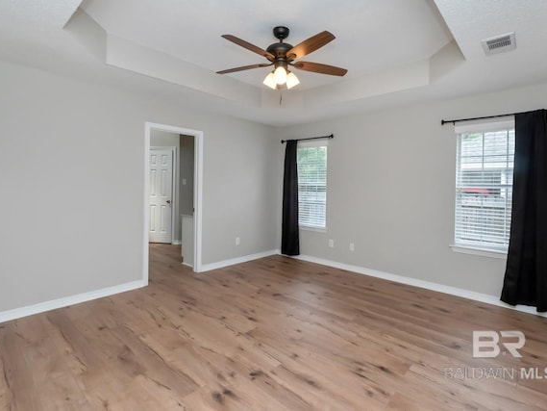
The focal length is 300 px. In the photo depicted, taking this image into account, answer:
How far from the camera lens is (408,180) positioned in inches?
160

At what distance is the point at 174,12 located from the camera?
2.45 meters

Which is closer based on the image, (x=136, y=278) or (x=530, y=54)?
(x=530, y=54)

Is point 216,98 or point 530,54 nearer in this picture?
point 530,54

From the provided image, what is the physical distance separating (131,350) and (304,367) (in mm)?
1388

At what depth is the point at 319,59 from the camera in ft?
10.6

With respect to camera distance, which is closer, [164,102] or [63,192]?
[63,192]

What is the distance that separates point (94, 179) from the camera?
353 centimetres

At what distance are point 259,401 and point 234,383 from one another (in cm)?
25

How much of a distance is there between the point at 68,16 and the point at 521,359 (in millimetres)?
4204

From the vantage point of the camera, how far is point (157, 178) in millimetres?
7049

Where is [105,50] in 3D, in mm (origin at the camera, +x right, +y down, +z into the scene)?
(-1555, -1436, 2844)

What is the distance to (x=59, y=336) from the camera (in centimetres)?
268

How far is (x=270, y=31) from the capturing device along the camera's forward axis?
2.68 metres

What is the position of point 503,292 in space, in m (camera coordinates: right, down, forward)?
(2.55, 0.96, 3.21)

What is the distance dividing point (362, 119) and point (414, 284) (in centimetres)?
250

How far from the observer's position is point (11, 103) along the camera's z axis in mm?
2975

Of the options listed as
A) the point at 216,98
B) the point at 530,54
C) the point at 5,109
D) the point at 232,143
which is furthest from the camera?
the point at 232,143

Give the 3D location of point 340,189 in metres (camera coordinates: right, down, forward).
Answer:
(1.10, -0.27, 4.83)

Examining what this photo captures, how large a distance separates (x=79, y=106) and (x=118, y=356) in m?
2.65

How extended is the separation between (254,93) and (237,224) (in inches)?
84.9

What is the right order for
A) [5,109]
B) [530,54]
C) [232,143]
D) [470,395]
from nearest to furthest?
[470,395]
[530,54]
[5,109]
[232,143]

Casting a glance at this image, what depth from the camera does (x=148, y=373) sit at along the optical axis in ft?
7.04
